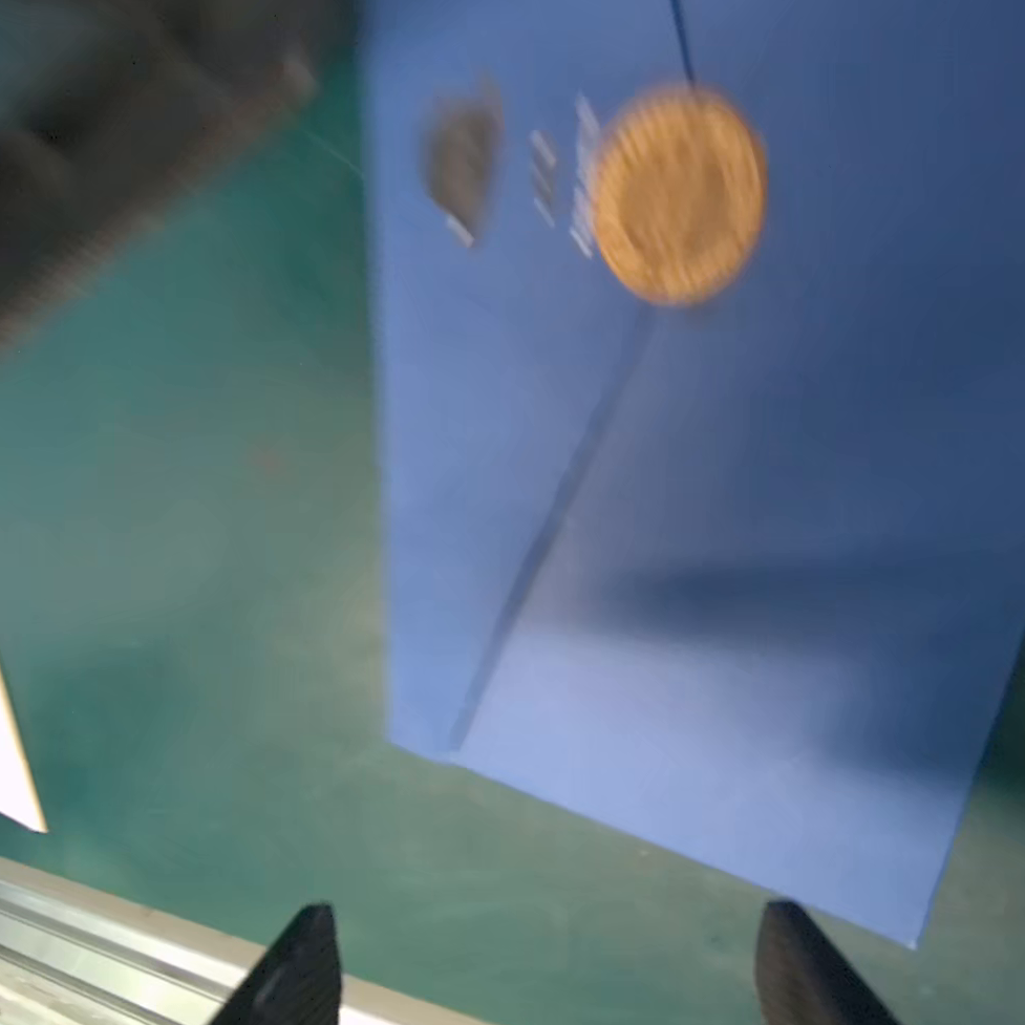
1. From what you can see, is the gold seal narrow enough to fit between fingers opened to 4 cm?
yes
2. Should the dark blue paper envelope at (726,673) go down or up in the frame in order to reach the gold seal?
up
